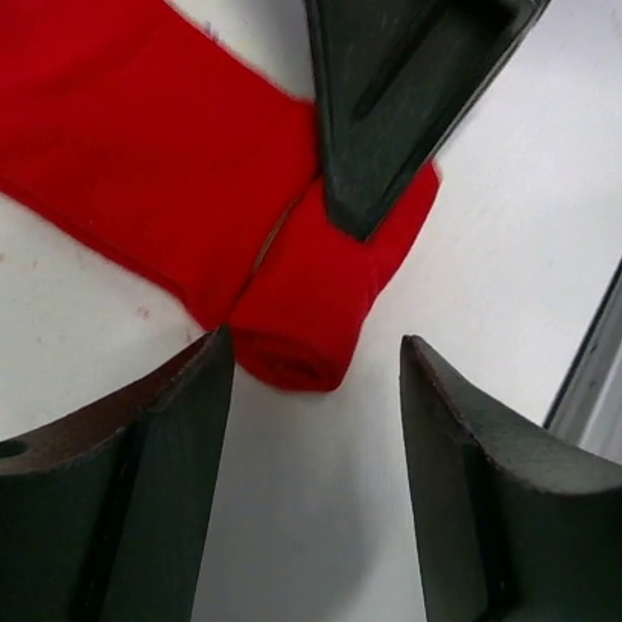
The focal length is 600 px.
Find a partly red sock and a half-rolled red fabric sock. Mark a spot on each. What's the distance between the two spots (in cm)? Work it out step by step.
Partly red sock: at (11, 49), depth: about 16.4 cm
Half-rolled red fabric sock: at (315, 286), depth: about 16.9 cm
Offset in the image plane: about 10.7 cm
Depth offset = 16.9 - 16.4 = 0.5 cm
Straight-line distance = sqrt(offset in the image plane^2 + depth offset^2) = sqrt(10.7^2 + 0.5^2) = 10.7 cm
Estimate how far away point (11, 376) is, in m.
0.14
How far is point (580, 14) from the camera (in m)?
0.33
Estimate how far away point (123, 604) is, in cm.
7.8
